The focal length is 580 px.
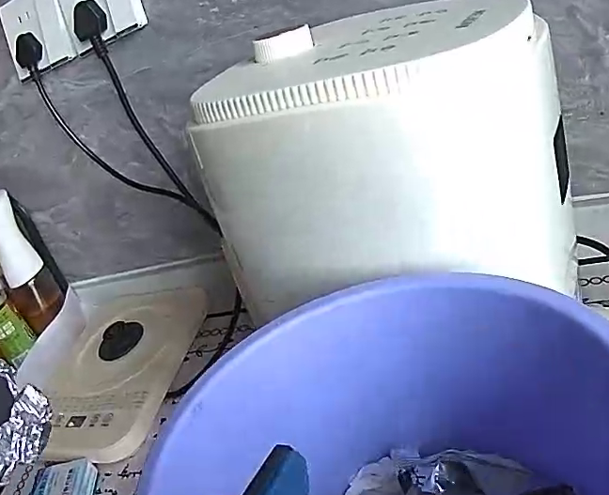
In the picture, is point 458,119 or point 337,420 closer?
point 458,119

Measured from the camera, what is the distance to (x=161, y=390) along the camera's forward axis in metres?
0.51

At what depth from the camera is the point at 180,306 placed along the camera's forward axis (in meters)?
0.60

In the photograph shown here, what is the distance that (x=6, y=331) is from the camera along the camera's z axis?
60.0 centimetres

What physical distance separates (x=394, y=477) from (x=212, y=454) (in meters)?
0.11

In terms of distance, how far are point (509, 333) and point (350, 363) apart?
0.258 ft

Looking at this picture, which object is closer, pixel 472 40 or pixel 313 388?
pixel 472 40

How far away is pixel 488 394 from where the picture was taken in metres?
0.26

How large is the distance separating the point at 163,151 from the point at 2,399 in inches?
16.18

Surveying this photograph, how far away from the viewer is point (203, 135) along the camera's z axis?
0.975 ft

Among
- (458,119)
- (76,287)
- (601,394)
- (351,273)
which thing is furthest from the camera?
(76,287)

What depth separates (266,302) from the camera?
1.136 ft

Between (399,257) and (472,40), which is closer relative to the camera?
(472,40)

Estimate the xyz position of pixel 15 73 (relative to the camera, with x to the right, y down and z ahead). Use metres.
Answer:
(-0.332, -0.189, 0.563)

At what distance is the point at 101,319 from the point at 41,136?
0.22 metres

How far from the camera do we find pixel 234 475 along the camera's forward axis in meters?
0.25

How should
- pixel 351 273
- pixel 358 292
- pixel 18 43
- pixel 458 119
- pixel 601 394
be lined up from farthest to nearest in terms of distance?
1. pixel 18 43
2. pixel 351 273
3. pixel 358 292
4. pixel 458 119
5. pixel 601 394

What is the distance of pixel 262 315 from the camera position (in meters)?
0.36

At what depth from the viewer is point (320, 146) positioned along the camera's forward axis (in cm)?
26.2

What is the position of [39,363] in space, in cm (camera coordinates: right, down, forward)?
(-31.9, 12.2, 62.0)

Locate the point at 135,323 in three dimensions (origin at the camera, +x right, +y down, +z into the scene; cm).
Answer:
(-18.2, 7.5, 59.4)

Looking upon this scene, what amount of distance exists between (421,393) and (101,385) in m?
0.38

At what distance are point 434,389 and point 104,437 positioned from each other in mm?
325
